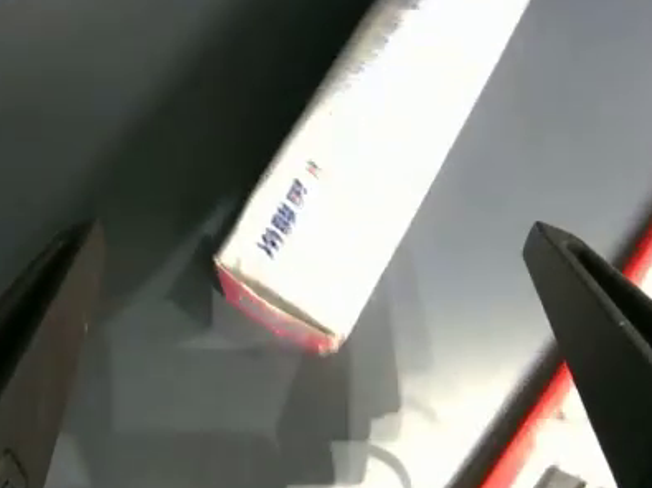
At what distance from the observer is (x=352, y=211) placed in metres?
0.158

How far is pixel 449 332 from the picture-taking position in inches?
8.04

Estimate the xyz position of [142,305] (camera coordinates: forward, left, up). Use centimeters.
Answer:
(20.7, 7.2, -2.4)

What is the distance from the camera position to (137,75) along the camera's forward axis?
24.7cm

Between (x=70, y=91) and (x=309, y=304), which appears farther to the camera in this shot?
(x=70, y=91)

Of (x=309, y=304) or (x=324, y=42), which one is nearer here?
(x=309, y=304)

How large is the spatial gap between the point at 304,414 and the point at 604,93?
17.9 centimetres

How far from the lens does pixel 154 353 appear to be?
0.199 meters

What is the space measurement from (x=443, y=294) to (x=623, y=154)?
9.5 cm

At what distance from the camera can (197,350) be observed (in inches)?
7.83

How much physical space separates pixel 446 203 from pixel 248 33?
0.122 meters

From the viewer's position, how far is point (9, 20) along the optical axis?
24.2 cm

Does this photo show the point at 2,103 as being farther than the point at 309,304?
Yes

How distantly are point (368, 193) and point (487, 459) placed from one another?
11.0 cm

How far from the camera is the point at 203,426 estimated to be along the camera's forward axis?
18.9cm

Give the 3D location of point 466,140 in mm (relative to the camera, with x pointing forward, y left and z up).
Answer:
(226, -56, 41)

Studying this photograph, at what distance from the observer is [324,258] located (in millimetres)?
154

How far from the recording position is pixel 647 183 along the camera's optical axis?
0.745 feet

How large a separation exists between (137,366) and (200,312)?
0.031 metres

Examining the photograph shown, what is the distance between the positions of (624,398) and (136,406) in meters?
0.158

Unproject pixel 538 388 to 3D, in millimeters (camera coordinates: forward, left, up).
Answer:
(208, -79, -54)
